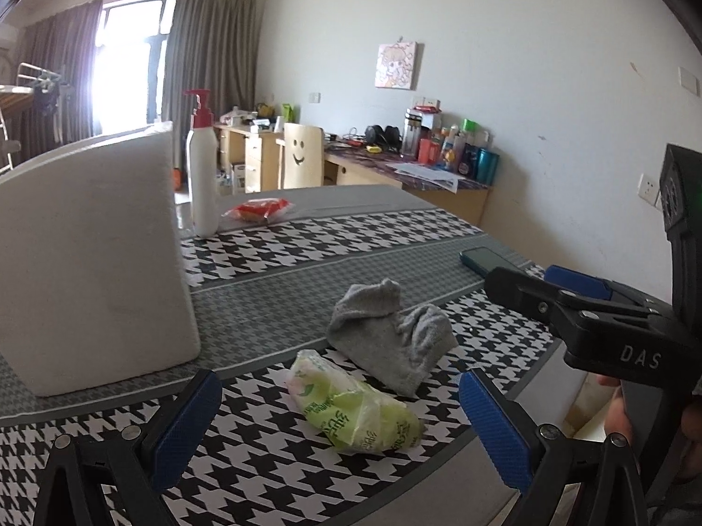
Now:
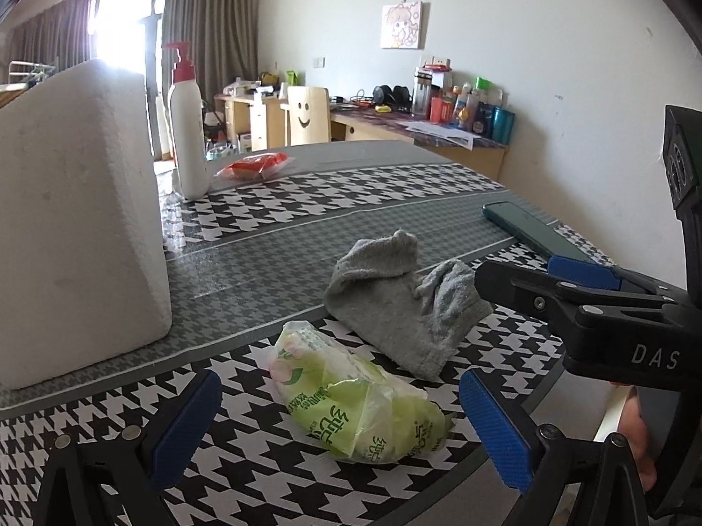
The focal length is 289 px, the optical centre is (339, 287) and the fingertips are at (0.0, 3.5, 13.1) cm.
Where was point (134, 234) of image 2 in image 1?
[179, 272]
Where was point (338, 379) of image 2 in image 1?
[340, 392]
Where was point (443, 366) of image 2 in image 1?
[418, 386]
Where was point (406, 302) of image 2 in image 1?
[390, 336]
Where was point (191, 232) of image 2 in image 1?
[207, 269]
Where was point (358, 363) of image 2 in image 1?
[355, 381]
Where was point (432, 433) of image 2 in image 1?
[410, 432]
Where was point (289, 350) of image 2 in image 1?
[303, 370]
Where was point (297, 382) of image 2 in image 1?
[309, 394]
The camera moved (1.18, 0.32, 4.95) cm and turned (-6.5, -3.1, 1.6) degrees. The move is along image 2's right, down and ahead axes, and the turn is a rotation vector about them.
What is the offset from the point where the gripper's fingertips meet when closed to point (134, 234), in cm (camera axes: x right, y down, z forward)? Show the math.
Match in image 1: (179, 272)
Lens distortion: too large to triangulate
Depth ≈ 11.2 cm
Right of the camera ≈ -9.9 cm
Down from the camera ≈ -2.6 cm
From the fingertips = (right, down, depth) - fingertips = (-9.9, -2.6, 11.2) - (0.0, 3.5, 13.1) = (-9.9, -6.1, -1.9) cm
Between the fingers? no
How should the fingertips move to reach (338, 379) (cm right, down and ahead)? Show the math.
Match in image 1: (340, 392)
Lens distortion: too large to triangulate
Depth ≈ 12.1 cm
Right of the camera ≈ -0.1 cm
Down from the camera ≈ 4.0 cm
From the fingertips = (right, down, depth) - fingertips = (-0.1, 4.0, 12.1) - (0.0, 3.5, 13.1) = (-0.1, 0.5, -1.0) cm
Between the fingers? yes
